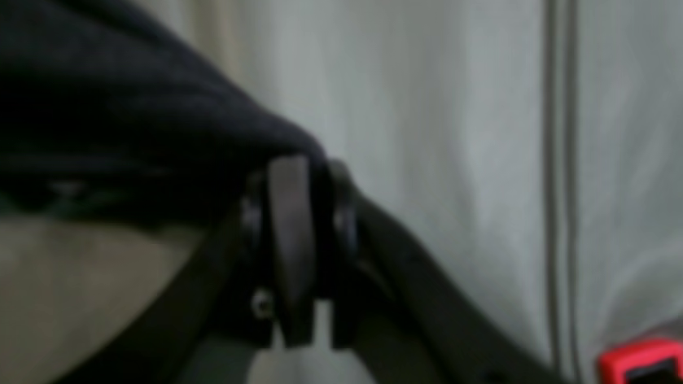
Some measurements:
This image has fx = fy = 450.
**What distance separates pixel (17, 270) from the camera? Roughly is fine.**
13 cm.

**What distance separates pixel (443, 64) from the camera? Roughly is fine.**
16 cm.

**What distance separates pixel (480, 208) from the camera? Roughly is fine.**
16 cm.

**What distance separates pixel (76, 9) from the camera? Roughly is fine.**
13 cm.

